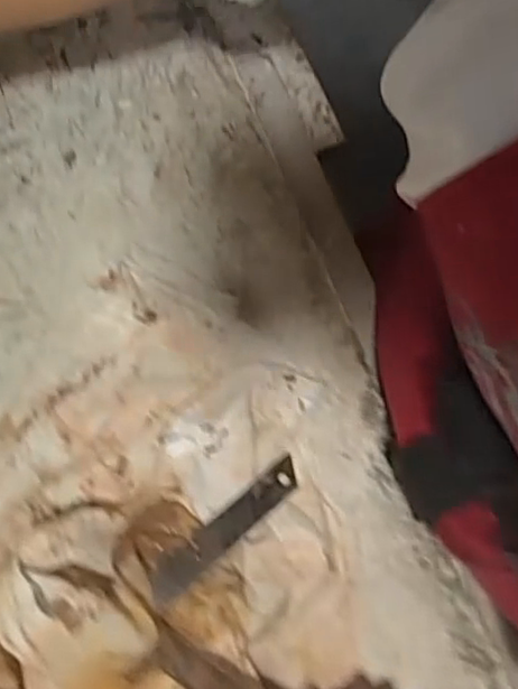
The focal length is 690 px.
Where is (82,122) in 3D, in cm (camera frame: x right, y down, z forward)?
(-11.5, -14.5, 42.0)

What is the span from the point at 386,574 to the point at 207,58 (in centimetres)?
32.0

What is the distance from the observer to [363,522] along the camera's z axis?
39.9 centimetres

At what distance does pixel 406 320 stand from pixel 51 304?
0.655ft

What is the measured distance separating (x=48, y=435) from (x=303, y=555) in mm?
144

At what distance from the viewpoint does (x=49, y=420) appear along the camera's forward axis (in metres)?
0.352

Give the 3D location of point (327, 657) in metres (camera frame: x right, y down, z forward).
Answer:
(0.030, 0.152, 0.385)

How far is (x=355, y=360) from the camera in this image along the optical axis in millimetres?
414

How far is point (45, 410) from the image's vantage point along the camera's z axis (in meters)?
0.353

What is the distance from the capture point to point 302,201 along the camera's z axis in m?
0.428

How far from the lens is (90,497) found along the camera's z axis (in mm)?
385

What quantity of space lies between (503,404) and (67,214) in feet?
0.897

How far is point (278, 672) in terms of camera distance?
0.384 m

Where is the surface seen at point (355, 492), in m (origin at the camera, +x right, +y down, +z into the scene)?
(0.048, 0.075, 0.402)

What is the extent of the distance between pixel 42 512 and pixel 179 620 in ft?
0.291

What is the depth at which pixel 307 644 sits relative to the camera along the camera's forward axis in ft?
1.262

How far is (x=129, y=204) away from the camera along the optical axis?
41.6 cm

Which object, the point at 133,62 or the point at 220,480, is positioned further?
the point at 133,62

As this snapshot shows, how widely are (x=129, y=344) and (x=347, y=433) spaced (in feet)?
0.428
